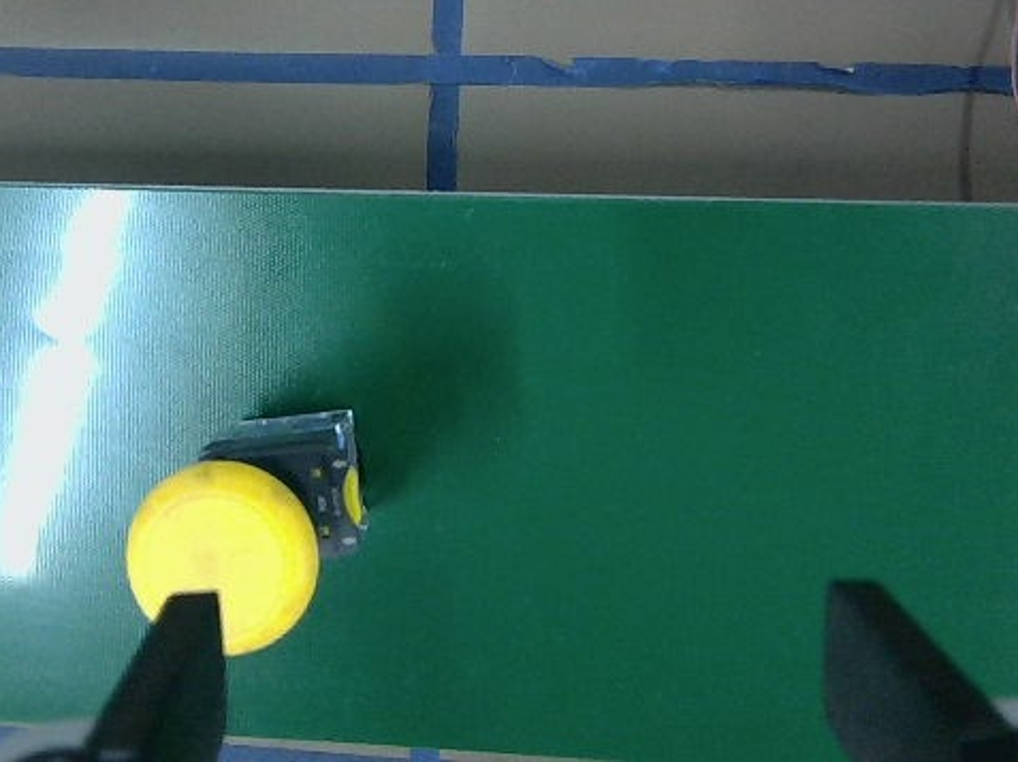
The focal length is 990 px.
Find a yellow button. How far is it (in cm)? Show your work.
Position in the image: (223, 528)
Edge pixels: (137, 511), (312, 594)
Apparent span = sqrt((312 - 137)^2 + (594 - 511)^2) = 194 px
Real span ≈ 4.5 cm
Distance = focal length * real span / apparent span = 990 * 4.5 / 194 = 23.0 cm
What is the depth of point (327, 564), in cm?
26.4
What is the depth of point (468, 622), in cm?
26.0
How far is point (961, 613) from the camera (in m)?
0.251
